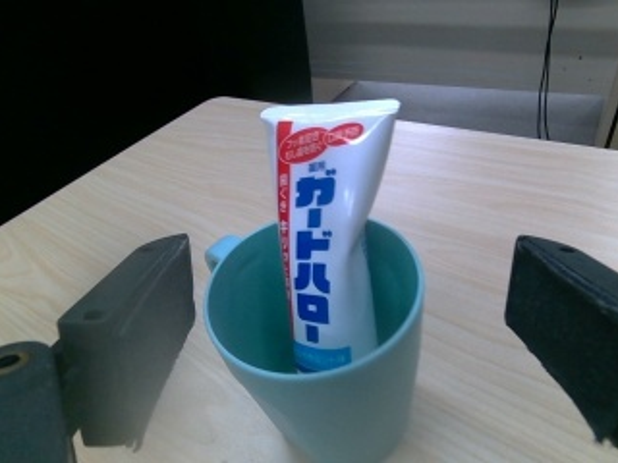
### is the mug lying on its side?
No, the mug is standing upright.

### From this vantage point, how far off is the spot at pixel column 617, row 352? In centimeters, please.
Estimated at 6.6 cm.

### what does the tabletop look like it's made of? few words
light wood or wood-look laminate

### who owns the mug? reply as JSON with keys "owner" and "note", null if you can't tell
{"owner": null, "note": "can't tell who owns the mug from the photo"}

